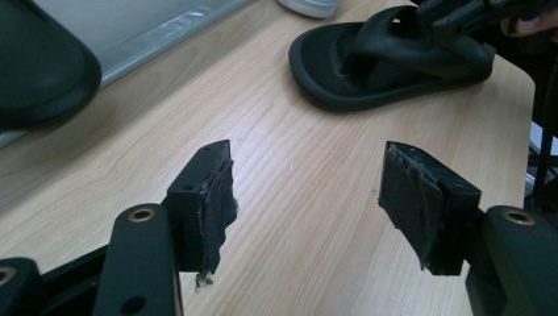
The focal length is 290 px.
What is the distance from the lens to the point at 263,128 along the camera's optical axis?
0.815 ft

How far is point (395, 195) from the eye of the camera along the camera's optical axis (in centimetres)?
9.8

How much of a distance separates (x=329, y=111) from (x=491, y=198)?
0.591 feet

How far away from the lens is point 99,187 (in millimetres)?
190

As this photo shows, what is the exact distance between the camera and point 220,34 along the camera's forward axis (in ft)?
0.965

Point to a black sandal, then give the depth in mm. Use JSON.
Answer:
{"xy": [369, 73], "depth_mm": 301}

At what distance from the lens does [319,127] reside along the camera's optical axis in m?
0.266

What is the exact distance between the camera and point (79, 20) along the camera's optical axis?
0.825ft

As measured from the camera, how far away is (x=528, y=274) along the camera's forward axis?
5.2 cm

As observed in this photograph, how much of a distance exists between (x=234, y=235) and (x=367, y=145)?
15.0 centimetres

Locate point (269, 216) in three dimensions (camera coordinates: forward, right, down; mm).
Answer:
(210, -7, 43)

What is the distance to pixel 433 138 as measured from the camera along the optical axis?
0.979 feet

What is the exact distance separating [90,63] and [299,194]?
0.580 ft

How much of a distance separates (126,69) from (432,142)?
29.8 centimetres

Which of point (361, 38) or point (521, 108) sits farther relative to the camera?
point (521, 108)

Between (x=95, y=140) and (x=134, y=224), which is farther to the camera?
(x=95, y=140)

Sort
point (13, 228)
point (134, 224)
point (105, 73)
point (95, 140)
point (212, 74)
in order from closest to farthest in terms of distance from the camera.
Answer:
point (134, 224)
point (13, 228)
point (95, 140)
point (105, 73)
point (212, 74)

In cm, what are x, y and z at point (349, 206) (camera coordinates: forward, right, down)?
(23.2, 5.7, 3.9)
